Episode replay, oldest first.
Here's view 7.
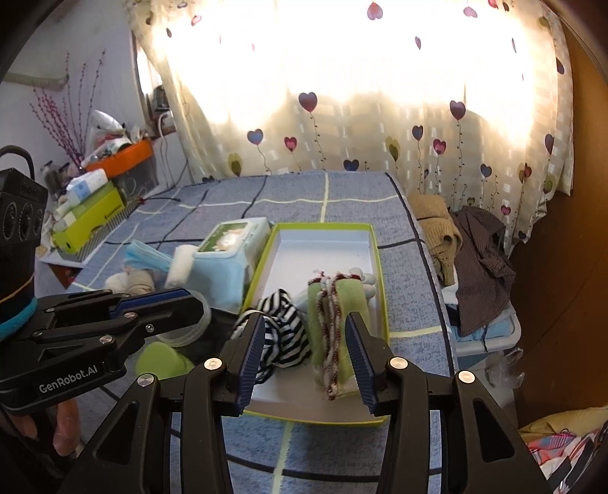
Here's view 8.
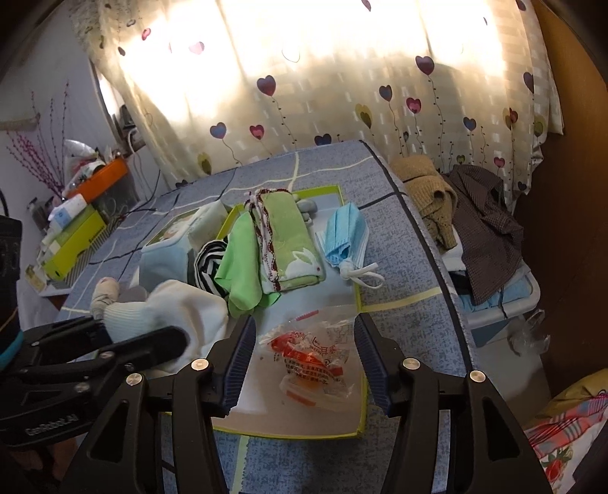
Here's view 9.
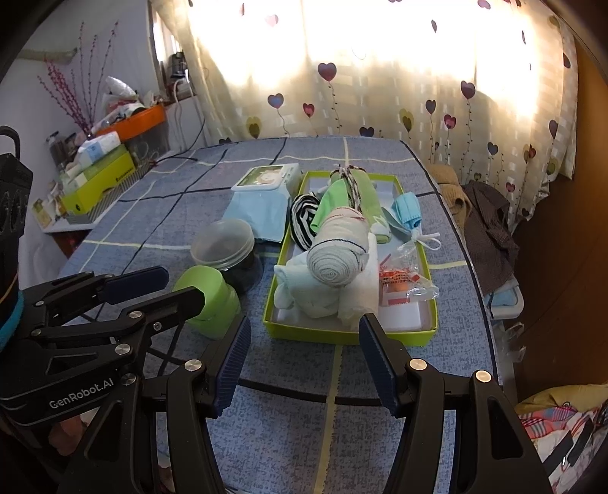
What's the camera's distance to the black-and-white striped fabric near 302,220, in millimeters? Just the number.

271

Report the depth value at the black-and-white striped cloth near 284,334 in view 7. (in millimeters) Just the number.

223

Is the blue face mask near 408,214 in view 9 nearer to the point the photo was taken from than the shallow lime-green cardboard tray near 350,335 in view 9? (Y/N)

N

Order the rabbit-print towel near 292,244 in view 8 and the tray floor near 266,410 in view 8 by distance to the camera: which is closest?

tray floor

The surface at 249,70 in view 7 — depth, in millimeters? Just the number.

489

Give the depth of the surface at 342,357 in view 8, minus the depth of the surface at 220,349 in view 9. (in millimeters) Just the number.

54

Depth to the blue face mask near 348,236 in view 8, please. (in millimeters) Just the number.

176

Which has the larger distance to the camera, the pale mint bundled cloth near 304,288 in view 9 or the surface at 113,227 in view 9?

surface at 113,227 in view 9

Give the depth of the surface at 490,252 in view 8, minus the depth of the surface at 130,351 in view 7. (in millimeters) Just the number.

379

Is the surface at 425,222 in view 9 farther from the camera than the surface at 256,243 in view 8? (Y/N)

Y

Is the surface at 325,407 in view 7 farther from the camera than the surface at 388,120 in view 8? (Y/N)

N

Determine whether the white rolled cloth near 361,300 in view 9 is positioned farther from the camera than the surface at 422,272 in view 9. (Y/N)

N

